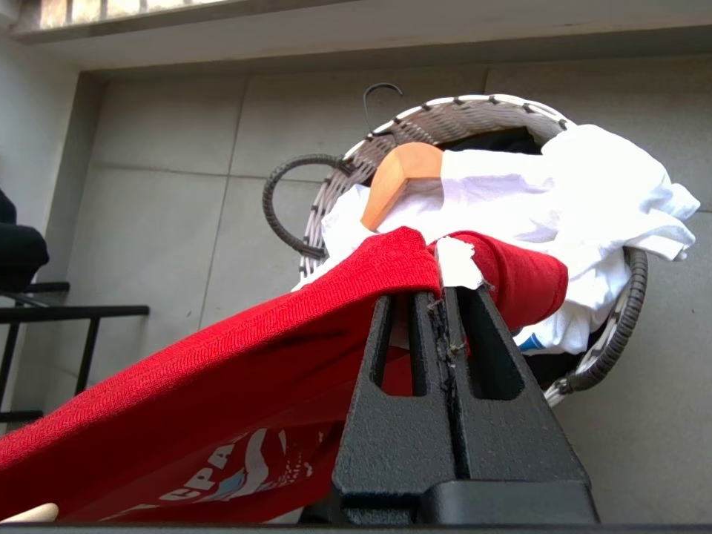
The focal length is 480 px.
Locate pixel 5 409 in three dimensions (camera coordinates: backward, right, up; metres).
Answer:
(-1.508, -1.054, -0.431)

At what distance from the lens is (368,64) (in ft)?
3.309

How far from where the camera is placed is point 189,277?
1.273 meters

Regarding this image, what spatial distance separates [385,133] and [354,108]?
0.496 meters

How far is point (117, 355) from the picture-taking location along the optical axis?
1.398 m

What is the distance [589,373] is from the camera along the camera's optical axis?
1.258 ft

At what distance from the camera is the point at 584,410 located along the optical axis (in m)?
0.738

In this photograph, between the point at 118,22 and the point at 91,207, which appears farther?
the point at 91,207

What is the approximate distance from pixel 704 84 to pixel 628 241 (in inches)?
20.20

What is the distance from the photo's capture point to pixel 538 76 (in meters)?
0.839

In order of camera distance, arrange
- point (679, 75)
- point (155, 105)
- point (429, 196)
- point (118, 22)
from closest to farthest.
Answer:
point (429, 196) → point (679, 75) → point (118, 22) → point (155, 105)

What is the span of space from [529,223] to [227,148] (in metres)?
0.971

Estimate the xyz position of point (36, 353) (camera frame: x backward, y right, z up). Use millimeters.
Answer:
(-1562, -997, -271)

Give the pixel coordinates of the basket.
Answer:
(610, 348)

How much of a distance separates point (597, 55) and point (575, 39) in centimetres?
6.1

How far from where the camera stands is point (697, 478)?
2.122 feet

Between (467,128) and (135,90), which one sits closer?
(467,128)

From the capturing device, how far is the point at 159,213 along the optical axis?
137.2cm
